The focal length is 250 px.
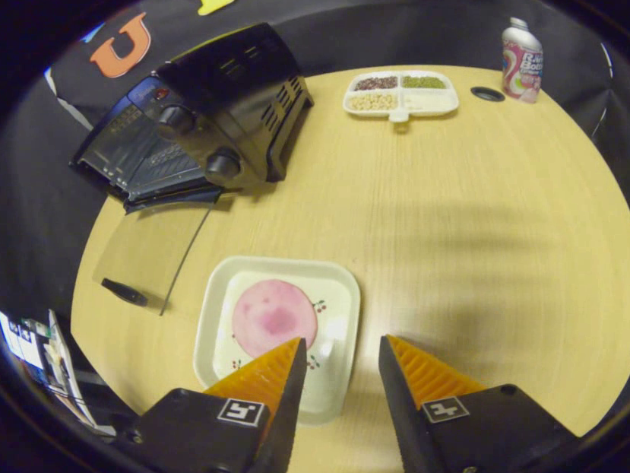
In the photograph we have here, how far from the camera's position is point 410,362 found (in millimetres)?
102

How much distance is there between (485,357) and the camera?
12.5 centimetres

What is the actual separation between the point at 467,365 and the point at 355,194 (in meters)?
0.202

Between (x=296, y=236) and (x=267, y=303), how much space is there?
0.078m

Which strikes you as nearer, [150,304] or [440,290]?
[440,290]

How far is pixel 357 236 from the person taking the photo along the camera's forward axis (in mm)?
214

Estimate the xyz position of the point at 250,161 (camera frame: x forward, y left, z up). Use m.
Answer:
(0.226, 0.065, 0.084)

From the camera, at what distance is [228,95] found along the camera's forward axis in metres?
0.180

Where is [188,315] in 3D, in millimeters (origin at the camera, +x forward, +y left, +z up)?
(243, 150, -101)

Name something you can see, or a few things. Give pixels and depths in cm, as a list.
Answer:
- plate (335, 393): 15.3 cm

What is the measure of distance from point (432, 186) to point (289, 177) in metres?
0.164

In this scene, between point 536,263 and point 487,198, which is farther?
point 487,198

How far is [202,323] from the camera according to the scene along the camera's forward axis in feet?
0.682

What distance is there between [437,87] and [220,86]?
0.991ft

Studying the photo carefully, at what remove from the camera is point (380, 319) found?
0.172 metres

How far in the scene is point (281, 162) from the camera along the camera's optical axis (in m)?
0.301

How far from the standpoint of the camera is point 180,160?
12.61 inches

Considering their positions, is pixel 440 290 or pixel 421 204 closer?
pixel 440 290
